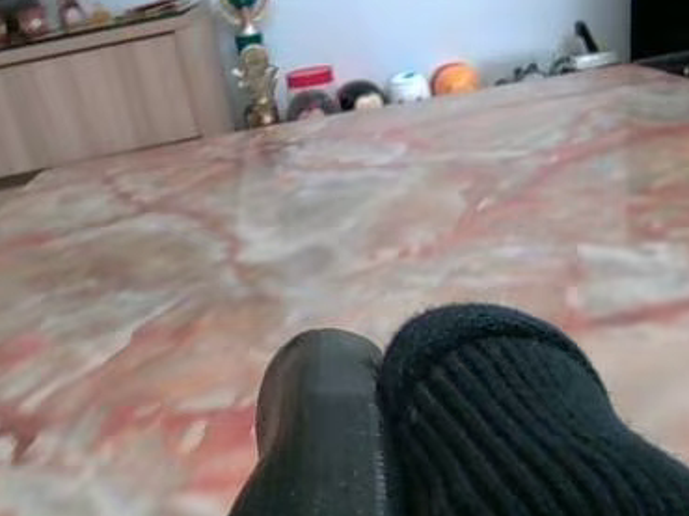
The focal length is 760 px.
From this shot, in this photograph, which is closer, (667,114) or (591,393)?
(591,393)

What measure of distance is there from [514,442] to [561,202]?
585mm

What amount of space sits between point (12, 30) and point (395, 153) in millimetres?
638

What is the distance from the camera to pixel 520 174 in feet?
2.335

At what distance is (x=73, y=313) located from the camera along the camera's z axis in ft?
1.878

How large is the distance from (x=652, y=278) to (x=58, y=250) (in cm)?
54.5

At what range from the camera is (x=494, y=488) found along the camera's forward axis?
61 millimetres

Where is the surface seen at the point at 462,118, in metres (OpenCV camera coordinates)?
(0.150, -0.173, 0.956)

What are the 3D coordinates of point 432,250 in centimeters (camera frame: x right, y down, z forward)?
(6.8, -0.5, 56.9)

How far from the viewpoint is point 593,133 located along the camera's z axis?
798mm

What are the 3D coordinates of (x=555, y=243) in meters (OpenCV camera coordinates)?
(0.153, -0.010, 0.543)

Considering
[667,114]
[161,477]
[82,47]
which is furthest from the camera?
[82,47]

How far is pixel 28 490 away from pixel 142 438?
0.060 m

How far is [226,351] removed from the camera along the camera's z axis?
0.470 m

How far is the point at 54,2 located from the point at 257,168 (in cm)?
65.4

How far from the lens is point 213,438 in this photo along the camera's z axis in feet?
1.243

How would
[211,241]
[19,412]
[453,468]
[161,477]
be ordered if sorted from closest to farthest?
[453,468] → [161,477] → [19,412] → [211,241]

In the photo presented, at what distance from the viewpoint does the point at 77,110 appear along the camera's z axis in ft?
3.671

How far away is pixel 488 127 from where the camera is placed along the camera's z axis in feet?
2.912

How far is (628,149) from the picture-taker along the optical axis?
72.3cm

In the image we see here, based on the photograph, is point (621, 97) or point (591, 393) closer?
point (591, 393)

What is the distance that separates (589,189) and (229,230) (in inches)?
12.66

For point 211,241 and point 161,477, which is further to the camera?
point 211,241
